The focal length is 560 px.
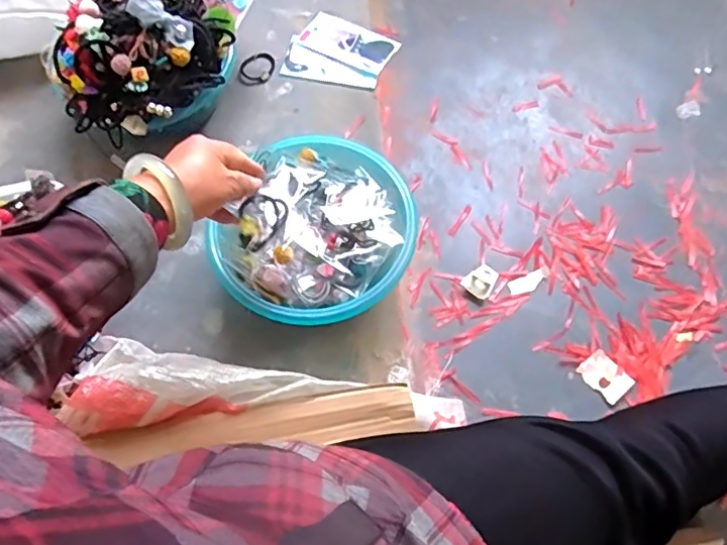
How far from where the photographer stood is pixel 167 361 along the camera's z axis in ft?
1.86

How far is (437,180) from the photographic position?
37.19 inches

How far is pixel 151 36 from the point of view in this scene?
622 millimetres

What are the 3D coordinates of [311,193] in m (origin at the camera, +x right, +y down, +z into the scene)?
(-0.056, -0.086, 0.610)

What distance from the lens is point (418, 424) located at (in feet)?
1.90

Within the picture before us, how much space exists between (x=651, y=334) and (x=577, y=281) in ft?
0.43

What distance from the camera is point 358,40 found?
0.80 metres

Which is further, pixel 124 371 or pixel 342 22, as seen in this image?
pixel 342 22

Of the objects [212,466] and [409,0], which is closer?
[212,466]

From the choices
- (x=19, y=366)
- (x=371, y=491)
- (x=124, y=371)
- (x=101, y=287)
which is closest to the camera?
(x=19, y=366)

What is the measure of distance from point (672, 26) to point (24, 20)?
1114 millimetres

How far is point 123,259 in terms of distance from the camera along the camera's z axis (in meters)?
0.38

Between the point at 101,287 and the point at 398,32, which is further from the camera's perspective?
the point at 398,32

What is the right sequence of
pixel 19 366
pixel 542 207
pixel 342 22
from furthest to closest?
pixel 542 207
pixel 342 22
pixel 19 366

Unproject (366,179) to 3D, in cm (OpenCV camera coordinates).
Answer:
(0.3, -10.7, 64.4)

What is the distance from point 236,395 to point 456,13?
891mm

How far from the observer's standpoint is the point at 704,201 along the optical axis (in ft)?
3.06

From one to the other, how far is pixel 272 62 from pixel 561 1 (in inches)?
25.62

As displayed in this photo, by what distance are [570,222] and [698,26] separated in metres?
0.54

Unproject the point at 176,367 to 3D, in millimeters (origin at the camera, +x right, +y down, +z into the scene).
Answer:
(-182, 93, 546)

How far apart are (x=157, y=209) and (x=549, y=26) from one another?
952 mm

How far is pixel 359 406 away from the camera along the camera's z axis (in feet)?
1.89

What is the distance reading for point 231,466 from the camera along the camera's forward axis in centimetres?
39.1
